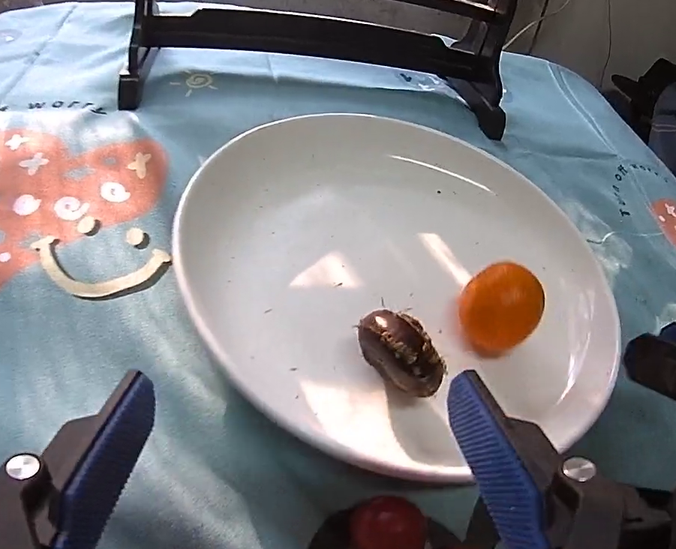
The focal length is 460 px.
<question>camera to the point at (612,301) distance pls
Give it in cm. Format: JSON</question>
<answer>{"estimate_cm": 24.6}</answer>
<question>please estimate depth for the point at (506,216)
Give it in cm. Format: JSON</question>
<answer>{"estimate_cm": 31.6}</answer>
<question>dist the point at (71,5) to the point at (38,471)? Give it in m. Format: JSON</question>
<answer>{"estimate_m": 0.619}</answer>
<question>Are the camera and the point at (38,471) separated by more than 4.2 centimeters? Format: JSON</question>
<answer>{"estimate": true}</answer>
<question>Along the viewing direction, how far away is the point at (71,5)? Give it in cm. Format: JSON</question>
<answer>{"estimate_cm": 45.3}</answer>
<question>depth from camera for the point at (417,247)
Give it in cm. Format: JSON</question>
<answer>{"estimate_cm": 28.1}</answer>
